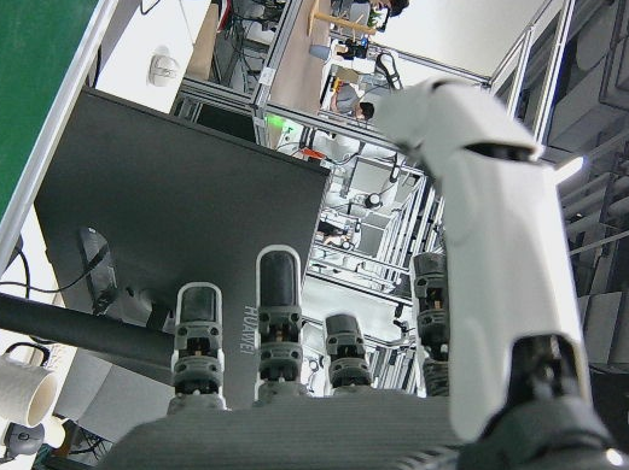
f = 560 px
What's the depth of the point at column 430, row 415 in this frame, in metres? I'd estimate 0.111 m.
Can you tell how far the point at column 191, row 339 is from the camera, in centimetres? Looks like 20.5 cm.
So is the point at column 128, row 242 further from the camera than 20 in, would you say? yep
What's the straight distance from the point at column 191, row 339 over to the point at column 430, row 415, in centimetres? Around 11.6 cm, point to point.
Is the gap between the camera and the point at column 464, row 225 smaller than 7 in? yep
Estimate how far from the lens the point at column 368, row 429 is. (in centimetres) I'd estimate 10.7 cm.
